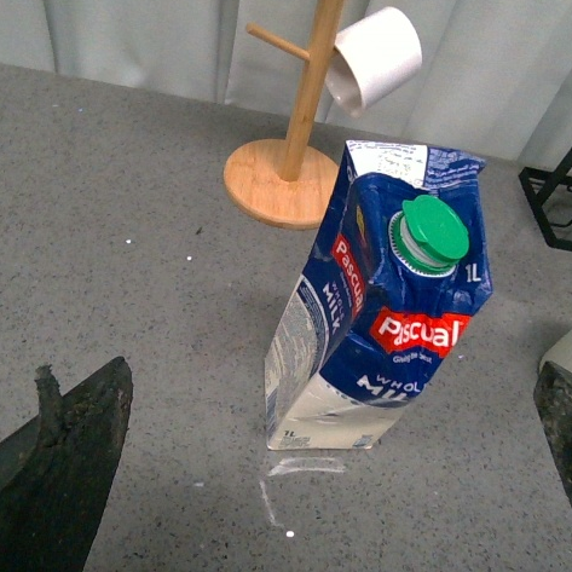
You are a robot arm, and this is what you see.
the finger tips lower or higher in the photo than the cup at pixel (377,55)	lower
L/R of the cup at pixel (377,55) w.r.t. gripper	right
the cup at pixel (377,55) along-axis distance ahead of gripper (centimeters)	36.1
